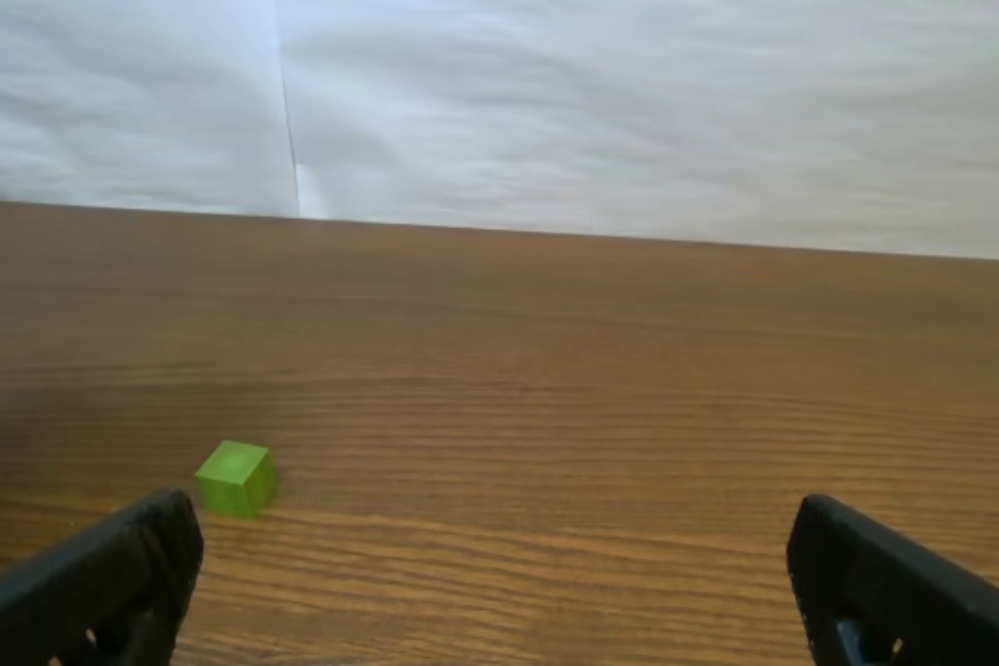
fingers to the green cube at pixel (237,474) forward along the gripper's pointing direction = 136 mm
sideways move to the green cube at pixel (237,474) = 137 mm to the left
